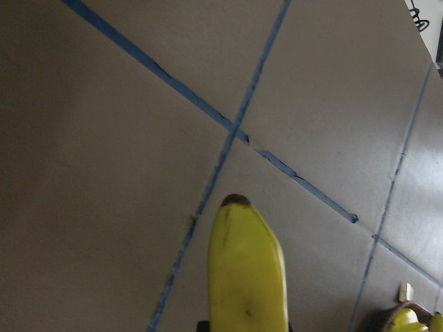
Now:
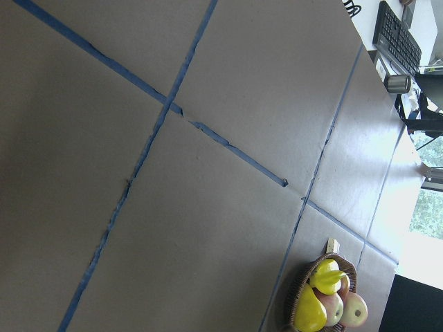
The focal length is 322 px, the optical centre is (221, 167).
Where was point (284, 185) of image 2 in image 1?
[353, 221]
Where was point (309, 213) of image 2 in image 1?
[381, 253]
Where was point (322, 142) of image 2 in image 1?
[393, 172]
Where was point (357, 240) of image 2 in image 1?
[431, 283]
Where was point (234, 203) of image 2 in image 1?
[302, 242]
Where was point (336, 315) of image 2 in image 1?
out of view
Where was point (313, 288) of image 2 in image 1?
out of view
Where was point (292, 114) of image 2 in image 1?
[361, 140]
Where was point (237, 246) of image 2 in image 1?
[305, 293]
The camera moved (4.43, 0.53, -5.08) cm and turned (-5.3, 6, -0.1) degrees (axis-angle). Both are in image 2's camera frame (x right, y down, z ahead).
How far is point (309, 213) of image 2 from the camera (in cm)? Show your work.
In image 1: (381, 253)
Lens distortion: small
Corrected for the turn = (381, 253) rotated by (5.3, -6, 0.1) degrees = (338, 219)
Disparity in x = 338 - 309 = 29 px
Pixels from centre = 338 - 221 = 117 px
Depth = (focal length * move right - pixels from centre * move ahead) / disparity = (322 * 4.43 - 117 * (-5.08)) / 29 = (1426.46 - (-594.36)) / 29 = 2020.82 / 29 = 69.7 cm
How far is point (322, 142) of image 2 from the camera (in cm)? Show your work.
In image 1: (393, 172)
Lens distortion: small
Corrected for the turn = (393, 172) rotated by (5.3, -6, 0.1) degrees = (352, 143)
Disparity in x = 352 - 322 = 30 px
Pixels from centre = 352 - 221 = 131 px
Depth = (focal length * move right - pixels from centre * move ahead) / disparity = (322 * 4.43 - 131 * (-5.08)) / 30 = (1426.46 - (-665.48)) / 30 = 2091.94 / 30 = 69.7 cm
